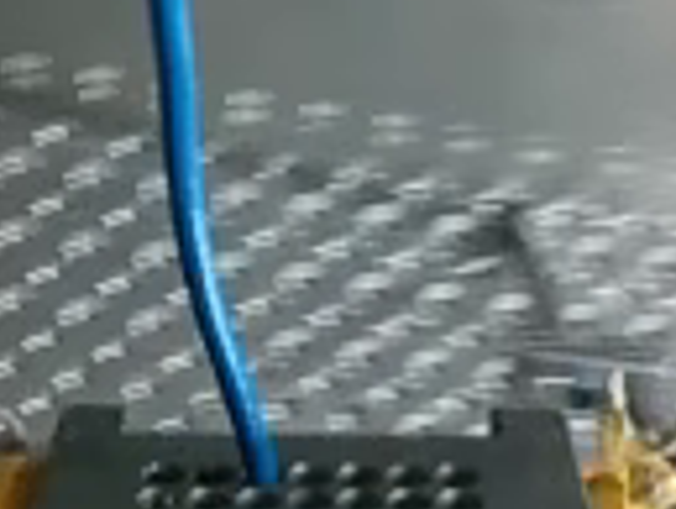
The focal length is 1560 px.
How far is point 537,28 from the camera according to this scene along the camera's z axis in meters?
0.422

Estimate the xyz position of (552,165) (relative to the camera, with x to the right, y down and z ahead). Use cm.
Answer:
(5.8, -2.4, 43.2)

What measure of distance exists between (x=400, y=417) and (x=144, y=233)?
0.300ft

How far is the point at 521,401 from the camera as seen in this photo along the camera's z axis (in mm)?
454

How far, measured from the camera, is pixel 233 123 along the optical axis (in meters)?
0.429

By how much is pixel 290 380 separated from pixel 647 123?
0.399 feet

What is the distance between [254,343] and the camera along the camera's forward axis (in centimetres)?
44.8

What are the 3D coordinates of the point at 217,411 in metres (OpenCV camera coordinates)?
(-0.035, 0.046, 0.453)

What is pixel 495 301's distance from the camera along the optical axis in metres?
0.444

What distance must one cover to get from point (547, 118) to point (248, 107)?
80 mm

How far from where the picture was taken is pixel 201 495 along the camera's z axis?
4.62 inches

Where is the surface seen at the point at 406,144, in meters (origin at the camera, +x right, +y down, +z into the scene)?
(0.018, -0.030, 0.431)

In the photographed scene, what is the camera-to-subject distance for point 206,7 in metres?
0.420

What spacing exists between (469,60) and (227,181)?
0.238 ft

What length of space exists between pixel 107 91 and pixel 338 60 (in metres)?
0.062

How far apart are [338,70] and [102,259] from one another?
0.277 ft

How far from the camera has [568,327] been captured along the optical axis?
0.446 metres

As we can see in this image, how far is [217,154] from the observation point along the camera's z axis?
0.432 m
